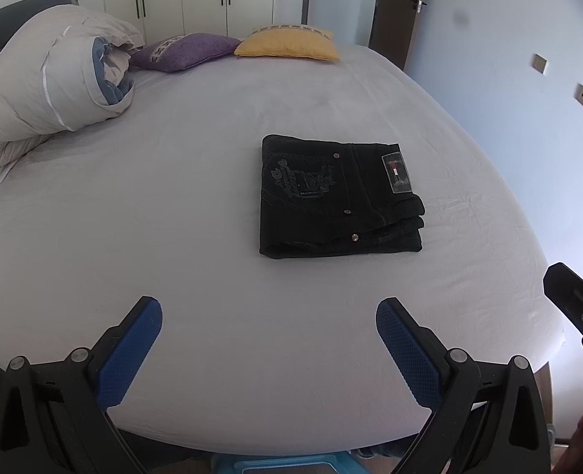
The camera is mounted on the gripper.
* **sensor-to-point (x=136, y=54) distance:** 30in.
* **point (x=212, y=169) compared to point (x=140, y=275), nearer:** Point (x=140, y=275).
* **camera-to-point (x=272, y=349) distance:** 11in.
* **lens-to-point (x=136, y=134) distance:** 20in.
